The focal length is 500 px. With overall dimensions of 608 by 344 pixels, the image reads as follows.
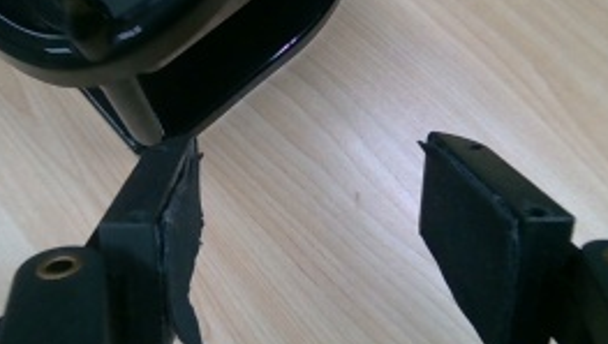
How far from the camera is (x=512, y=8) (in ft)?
1.013

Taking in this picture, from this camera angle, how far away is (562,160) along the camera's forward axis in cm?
28.4

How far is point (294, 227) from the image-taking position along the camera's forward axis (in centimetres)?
26.1

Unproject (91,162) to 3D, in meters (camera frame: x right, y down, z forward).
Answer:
(-0.113, -0.005, 0.259)

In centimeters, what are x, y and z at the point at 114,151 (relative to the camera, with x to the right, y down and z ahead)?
(-10.2, -1.1, 26.2)

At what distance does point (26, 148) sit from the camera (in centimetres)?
25.8

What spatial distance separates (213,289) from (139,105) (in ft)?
0.323

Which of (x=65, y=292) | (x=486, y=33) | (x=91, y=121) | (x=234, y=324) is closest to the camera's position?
(x=65, y=292)

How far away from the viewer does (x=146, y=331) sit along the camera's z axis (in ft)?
0.241

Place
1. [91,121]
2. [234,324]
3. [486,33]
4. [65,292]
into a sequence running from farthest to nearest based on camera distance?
[486,33]
[91,121]
[234,324]
[65,292]

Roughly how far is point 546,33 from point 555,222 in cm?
27.3

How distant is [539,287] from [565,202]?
227 mm

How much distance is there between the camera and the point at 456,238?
0.300 ft

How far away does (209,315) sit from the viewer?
24.5cm

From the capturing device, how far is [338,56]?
0.290 metres

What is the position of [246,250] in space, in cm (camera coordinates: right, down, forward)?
(-3.0, 3.9, 25.5)

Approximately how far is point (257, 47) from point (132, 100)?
95 millimetres

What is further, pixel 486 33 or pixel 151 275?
pixel 486 33

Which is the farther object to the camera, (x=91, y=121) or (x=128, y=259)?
(x=91, y=121)

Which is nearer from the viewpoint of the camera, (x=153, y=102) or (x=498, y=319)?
(x=498, y=319)

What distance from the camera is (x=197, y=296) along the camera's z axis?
24.7cm

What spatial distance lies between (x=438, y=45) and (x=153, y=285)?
26.3 cm

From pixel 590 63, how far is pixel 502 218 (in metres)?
0.275
